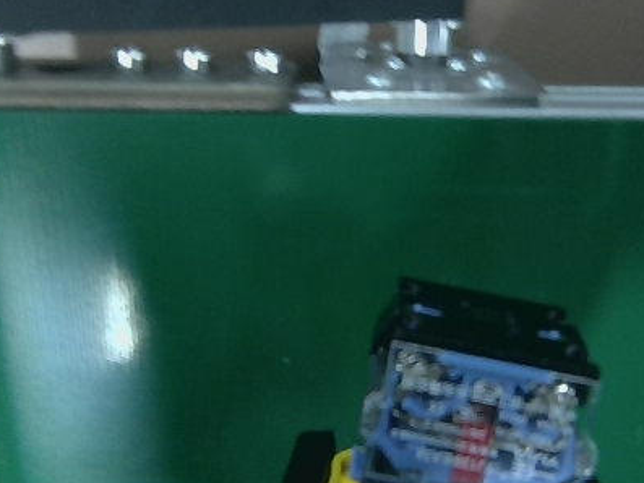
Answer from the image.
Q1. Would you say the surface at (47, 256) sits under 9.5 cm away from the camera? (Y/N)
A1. N

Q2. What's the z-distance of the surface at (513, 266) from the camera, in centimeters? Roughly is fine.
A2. 17 cm

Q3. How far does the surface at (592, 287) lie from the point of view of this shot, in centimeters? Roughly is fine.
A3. 17 cm

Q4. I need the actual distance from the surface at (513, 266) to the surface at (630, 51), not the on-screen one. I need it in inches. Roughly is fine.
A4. 4 in

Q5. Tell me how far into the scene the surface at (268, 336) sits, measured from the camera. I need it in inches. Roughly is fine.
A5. 7 in

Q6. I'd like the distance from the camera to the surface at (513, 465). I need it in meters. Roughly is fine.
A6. 0.12 m

